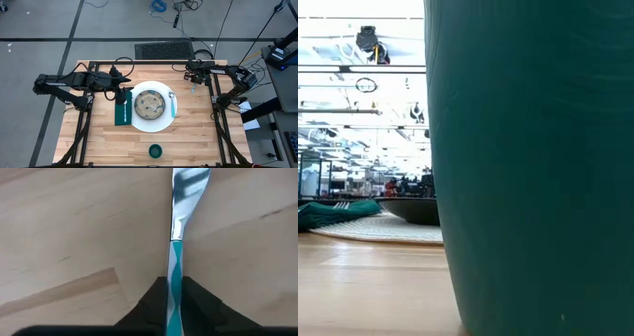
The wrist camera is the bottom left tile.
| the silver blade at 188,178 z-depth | 9.8 cm |
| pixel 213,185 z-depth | 10.3 cm |
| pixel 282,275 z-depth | 11.3 cm |
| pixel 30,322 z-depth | 11.6 cm |
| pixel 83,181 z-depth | 10.2 cm |
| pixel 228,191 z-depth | 10.4 cm |
